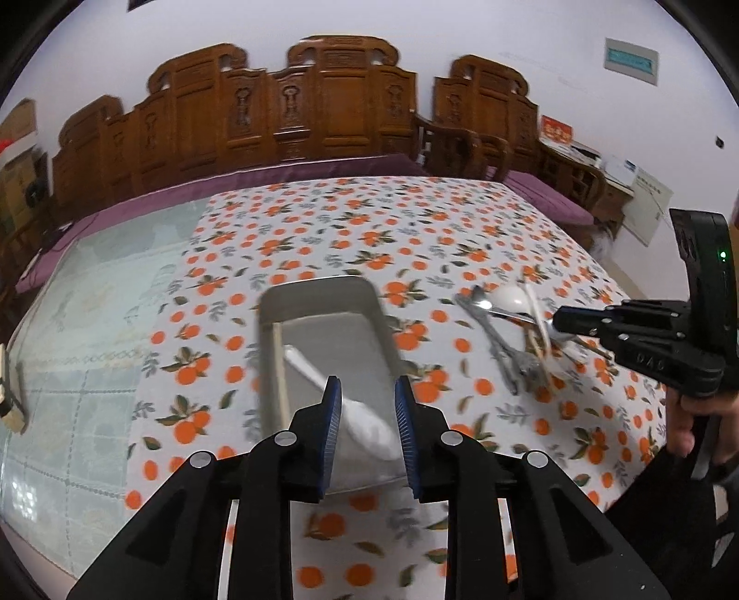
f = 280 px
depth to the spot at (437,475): 0.067 meters.
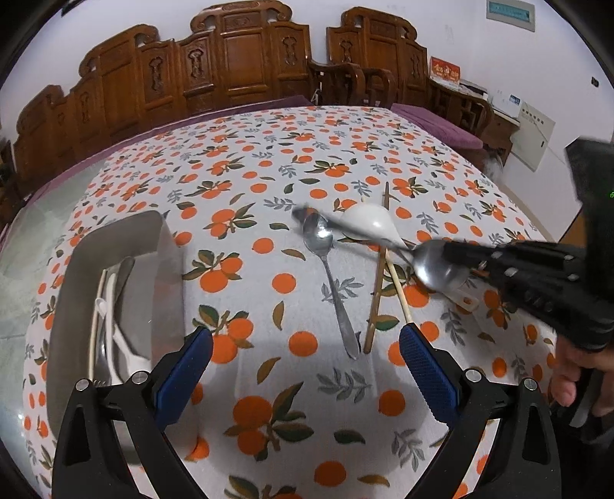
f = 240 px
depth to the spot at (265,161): 0.342 meters.
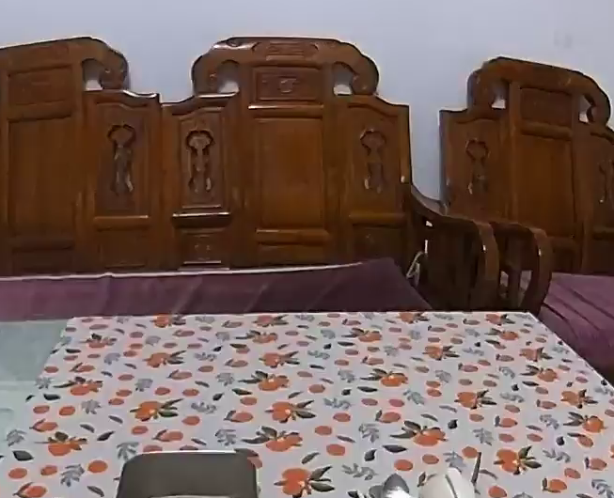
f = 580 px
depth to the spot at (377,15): 1.624 meters.
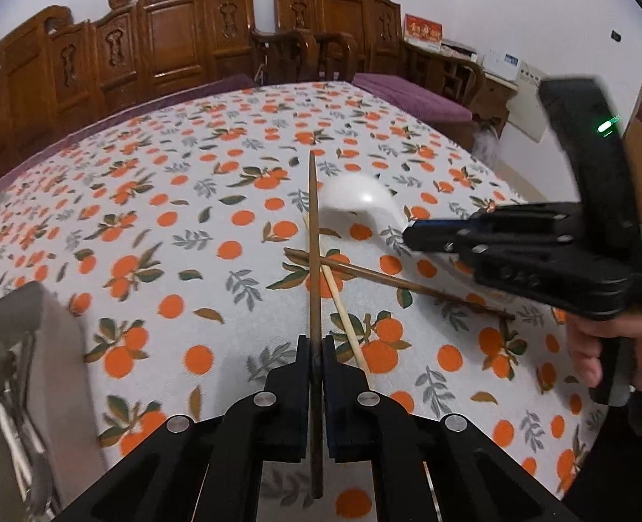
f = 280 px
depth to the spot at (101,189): 0.275 meters.
